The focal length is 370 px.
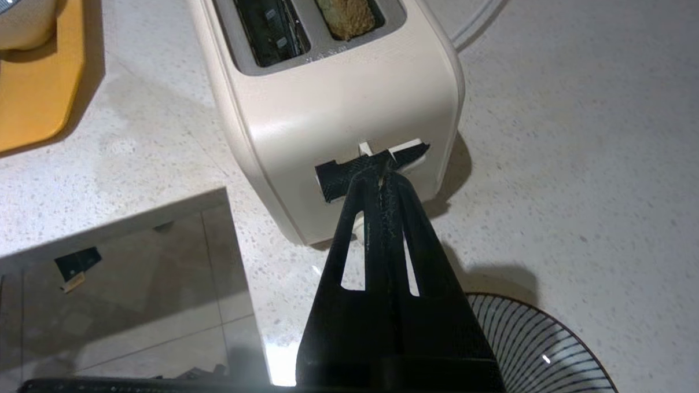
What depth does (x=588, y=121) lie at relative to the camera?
1.201 feet

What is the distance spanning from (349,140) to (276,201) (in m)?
0.06

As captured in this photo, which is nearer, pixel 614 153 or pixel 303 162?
pixel 303 162

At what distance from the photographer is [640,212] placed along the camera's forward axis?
0.33 meters

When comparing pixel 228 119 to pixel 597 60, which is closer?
pixel 228 119

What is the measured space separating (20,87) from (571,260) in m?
0.56

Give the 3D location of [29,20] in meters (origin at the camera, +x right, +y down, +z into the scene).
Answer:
(-0.325, -0.178, 0.373)

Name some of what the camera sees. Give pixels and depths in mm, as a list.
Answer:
- lever (341,178): 193 mm

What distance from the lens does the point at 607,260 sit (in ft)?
1.03

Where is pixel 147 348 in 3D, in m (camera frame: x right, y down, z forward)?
(-0.644, 0.484, 1.170)

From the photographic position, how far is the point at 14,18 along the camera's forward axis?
364 mm

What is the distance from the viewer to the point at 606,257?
0.32 m

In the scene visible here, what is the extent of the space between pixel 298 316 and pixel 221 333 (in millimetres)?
1051

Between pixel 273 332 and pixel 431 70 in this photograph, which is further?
pixel 273 332

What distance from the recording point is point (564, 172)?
34.6 cm

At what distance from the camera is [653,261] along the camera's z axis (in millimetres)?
313

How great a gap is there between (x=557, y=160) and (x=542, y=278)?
0.11 meters

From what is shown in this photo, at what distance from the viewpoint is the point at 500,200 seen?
337 millimetres
